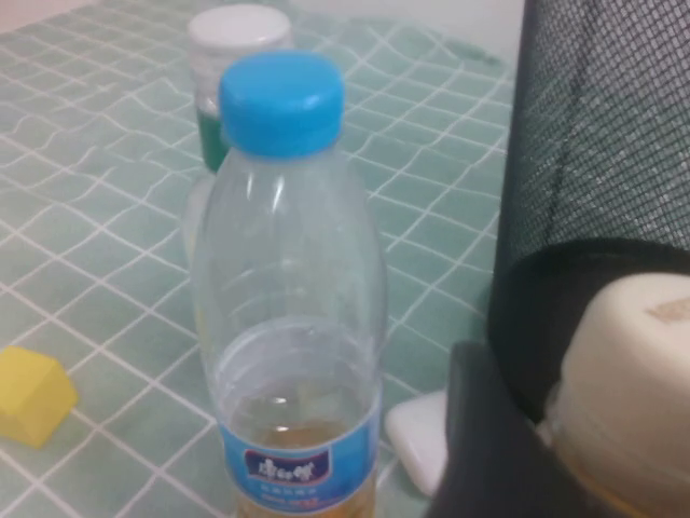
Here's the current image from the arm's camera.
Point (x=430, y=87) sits 29.4 inches from the camera.
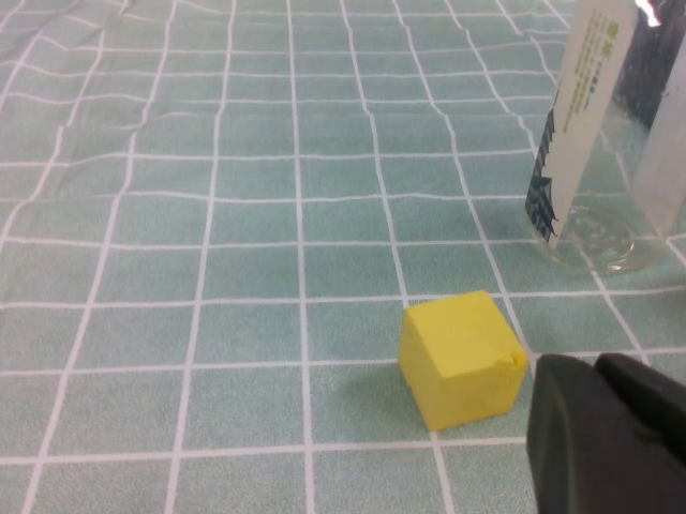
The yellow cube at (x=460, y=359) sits 8.9 inches from the camera.
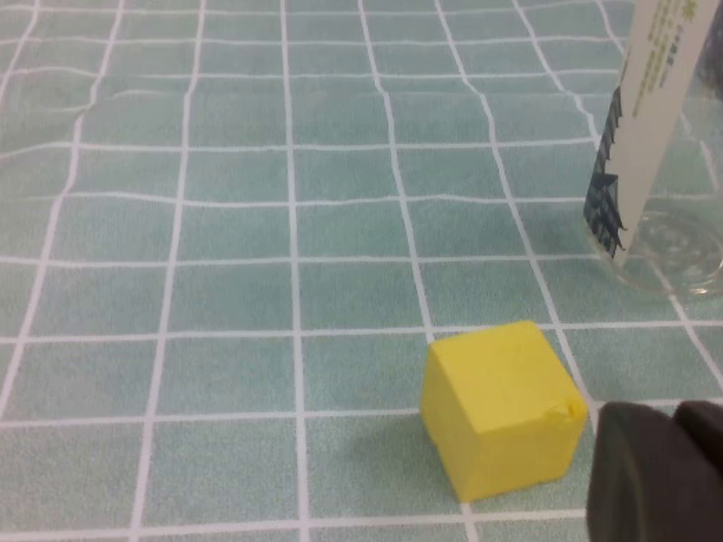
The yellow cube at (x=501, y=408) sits 9.0 inches from the camera.
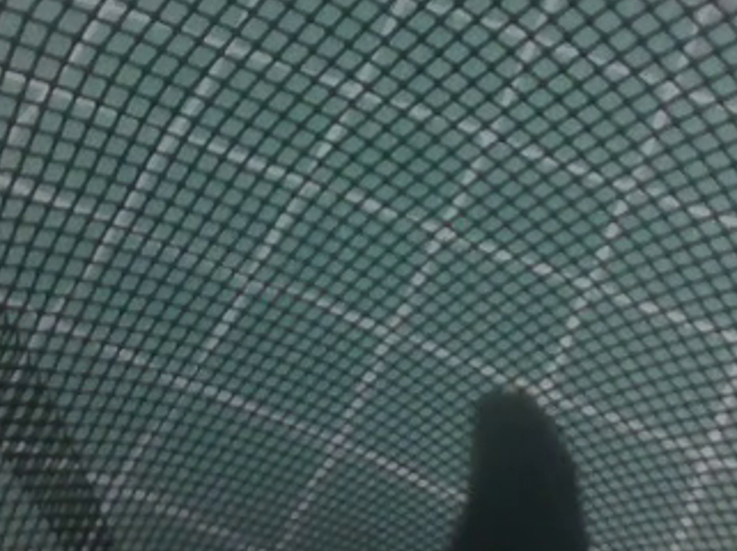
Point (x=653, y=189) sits 19.1 inches from the camera.
